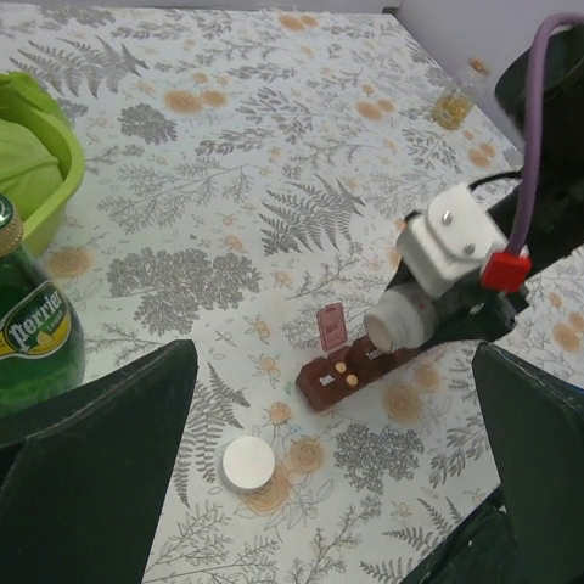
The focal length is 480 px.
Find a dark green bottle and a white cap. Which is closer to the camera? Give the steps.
Dark green bottle: pixel (21, 329), depth ≈ 23.1 cm
White cap: pixel (247, 462), depth ≈ 34.6 cm
Compare the depths: 23.1 < 34.6
Closer: dark green bottle
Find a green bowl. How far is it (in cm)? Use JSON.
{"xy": [50, 130], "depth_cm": 35.9}
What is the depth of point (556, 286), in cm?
62.1
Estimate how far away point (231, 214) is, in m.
0.481
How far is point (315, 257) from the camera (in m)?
0.493
